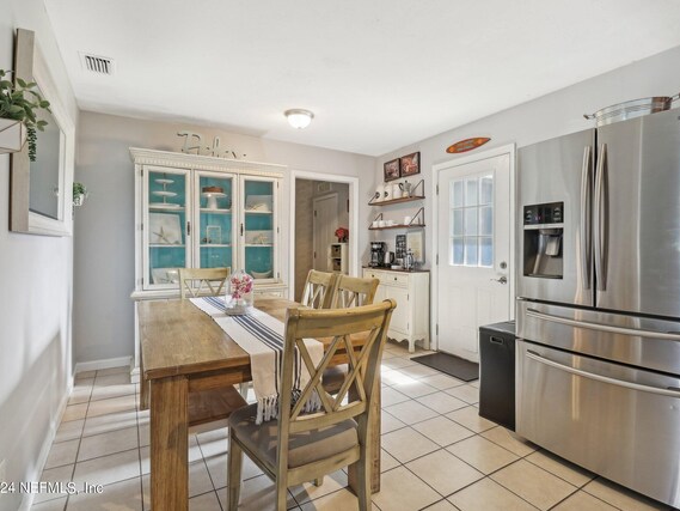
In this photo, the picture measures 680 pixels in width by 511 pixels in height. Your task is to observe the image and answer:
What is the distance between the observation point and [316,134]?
4.19 metres

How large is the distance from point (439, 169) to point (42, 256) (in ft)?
11.7

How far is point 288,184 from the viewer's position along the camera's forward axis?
176 inches

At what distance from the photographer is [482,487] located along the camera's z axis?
1836 millimetres

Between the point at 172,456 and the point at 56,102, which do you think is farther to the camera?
the point at 56,102

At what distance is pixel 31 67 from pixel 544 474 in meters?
3.16

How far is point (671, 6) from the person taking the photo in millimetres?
1885

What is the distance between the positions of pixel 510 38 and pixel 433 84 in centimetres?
72

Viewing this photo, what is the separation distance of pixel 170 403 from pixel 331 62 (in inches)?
91.5

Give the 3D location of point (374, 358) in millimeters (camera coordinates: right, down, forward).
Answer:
(138, 403, 1428)

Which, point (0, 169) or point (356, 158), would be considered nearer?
point (0, 169)

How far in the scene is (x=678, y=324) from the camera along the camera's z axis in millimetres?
1588

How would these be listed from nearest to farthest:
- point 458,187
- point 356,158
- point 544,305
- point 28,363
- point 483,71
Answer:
point 28,363 → point 544,305 → point 483,71 → point 458,187 → point 356,158

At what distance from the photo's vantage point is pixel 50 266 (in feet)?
7.50

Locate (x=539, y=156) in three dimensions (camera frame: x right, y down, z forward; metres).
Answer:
(1.20, -0.59, 2.15)

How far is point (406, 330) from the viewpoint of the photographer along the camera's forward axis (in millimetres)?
4161

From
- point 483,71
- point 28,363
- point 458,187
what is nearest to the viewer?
point 28,363

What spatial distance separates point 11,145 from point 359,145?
376 cm

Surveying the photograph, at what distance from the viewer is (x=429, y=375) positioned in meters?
3.40

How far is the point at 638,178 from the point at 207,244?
138 inches

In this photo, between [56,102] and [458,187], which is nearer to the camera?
[56,102]

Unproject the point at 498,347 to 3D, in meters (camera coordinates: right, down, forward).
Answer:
(1.08, 0.62, 2.44)

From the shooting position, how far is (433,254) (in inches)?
165
